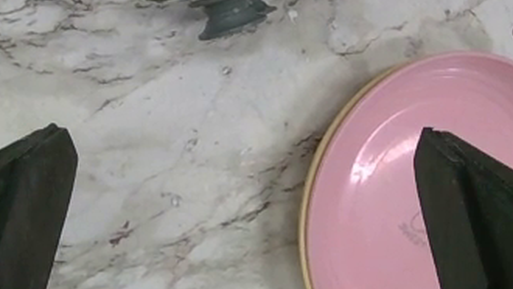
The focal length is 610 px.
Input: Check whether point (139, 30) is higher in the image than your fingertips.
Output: yes
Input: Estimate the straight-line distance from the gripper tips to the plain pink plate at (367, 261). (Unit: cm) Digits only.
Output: 24.0
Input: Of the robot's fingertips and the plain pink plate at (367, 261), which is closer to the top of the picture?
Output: the robot's fingertips
